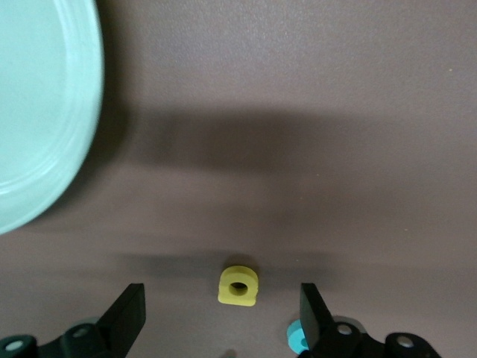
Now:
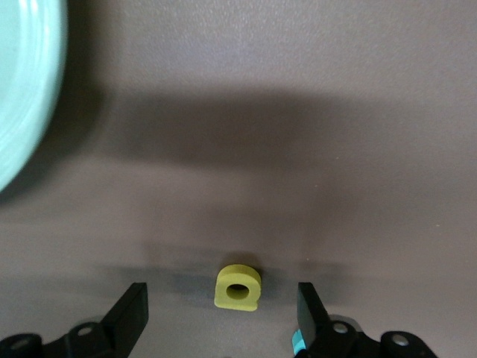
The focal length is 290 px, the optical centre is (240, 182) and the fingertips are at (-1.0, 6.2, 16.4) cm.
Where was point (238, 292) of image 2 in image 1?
[239, 289]
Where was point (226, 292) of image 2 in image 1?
[228, 289]
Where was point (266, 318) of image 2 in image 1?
[264, 311]
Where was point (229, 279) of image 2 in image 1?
[231, 278]
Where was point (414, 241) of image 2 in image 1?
[394, 237]
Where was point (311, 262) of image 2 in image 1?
[304, 258]
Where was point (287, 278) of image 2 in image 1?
[283, 272]
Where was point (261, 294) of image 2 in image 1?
[259, 290]
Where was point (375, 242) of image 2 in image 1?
[360, 238]
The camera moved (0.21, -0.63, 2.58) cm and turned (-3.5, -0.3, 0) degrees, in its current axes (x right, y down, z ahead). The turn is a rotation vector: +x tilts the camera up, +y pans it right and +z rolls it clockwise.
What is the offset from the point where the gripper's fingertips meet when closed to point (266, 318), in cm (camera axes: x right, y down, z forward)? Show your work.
Match in image 1: (264, 311)
Lens distortion: small
With the camera's turn undone = (264, 311) rotated by (3.5, 0.3, 0) degrees = (265, 290)
Shift in y = 290 - 318 = -28 px
Pixels from centre = 290 - 182 = 108 px
Depth = (focal length · move down - pixels from centre · move ahead) / shift = (290 · (-0.63) - 108 · 2.58) / (-28) = (-182.7 - 278.64) / (-28) = -461.34 / (-28) = 16.5 cm
Right of the camera = (x - centre x) · depth / focal length = (266 - 240) · 16.5 / 290 = 1.5 cm
Down from the camera = (y - centre y) · depth / focal length = (318 - 182) · 16.5 / 290 = 7.7 cm
Offset = (right, down, depth) - fingertips = (1.5, 7.7, 16.5) - (-1.0, 6.2, 16.4) = (2.5, 1.5, 0.1) cm
Between the fingers? maybe
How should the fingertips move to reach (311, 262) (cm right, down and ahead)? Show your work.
Match in image 1: (304, 258)
Lens distortion: small
With the camera's turn undone = (304, 258) rotated by (3.5, 0.3, 0) degrees = (305, 239)
Shift in y = 239 - 262 = -23 px
Pixels from centre = 239 - 182 = 57 px
Depth = (focal length · move down - pixels from centre · move ahead) / shift = (290 · (-0.63) - 57 · 2.58) / (-23) = (-182.7 - 147.06) / (-23) = -329.76 / (-23) = 14.3 cm
Right of the camera = (x - centre x) · depth / focal length = (311 - 240) · 14.3 / 290 = 3.5 cm
Down from the camera = (y - centre y) · depth / focal length = (262 - 182) · 14.3 / 290 = 3.9 cm
Offset = (right, down, depth) - fingertips = (3.5, 3.9, 14.3) - (-1.0, 6.2, 16.4) = (4.5, -2.3, -2.1) cm
Between the fingers? no
